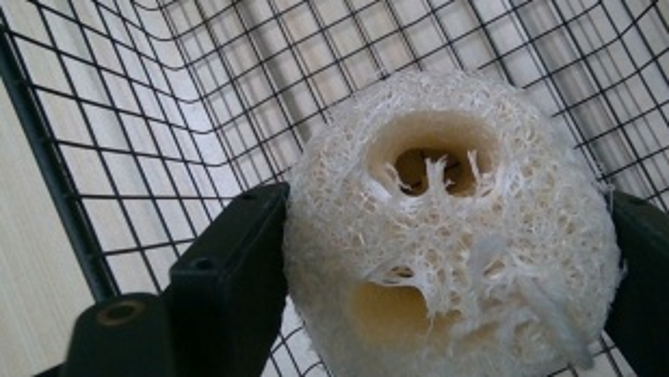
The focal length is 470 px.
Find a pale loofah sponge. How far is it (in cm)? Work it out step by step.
Location: (451, 250)
Endpoints: (293, 295), (593, 181)
Size in pixels = √((593 − 293)² + (295 − 181)²) = 321 px
Real size ≈ 5.2 cm
Depth = focal length × real size / size in pixels = 470 × 5.2 / 321 = 7.6 cm
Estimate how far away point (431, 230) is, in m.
0.070
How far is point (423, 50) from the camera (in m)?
0.168
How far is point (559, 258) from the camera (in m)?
0.068
